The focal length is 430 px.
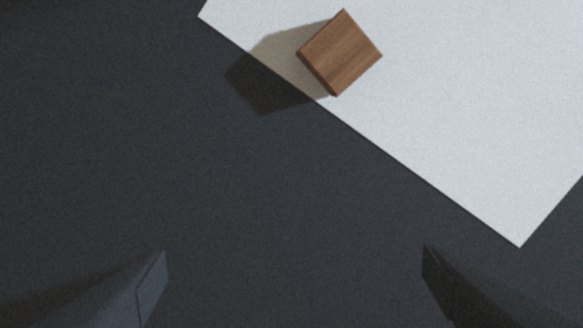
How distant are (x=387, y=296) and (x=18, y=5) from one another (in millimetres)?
295

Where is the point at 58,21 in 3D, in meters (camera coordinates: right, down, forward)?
(-0.139, -0.085, 0.255)

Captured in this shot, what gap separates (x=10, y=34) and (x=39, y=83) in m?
0.032

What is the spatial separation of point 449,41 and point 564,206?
13.3 centimetres

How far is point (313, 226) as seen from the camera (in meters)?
0.280

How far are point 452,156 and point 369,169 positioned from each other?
0.176 ft

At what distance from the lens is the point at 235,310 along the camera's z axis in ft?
0.954

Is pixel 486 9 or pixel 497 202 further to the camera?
pixel 497 202

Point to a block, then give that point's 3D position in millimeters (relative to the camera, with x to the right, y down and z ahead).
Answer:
(339,53), at (25, -58, 227)

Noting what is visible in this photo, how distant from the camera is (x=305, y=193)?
0.905ft

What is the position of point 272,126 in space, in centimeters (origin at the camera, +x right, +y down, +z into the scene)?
(-1.2, -2.3, 26.8)

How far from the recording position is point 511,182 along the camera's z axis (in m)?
0.274

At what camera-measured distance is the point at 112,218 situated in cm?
27.8

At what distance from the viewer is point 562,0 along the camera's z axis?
0.254 metres

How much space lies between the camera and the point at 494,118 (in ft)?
0.875

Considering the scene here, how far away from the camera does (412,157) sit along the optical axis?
27.1 centimetres
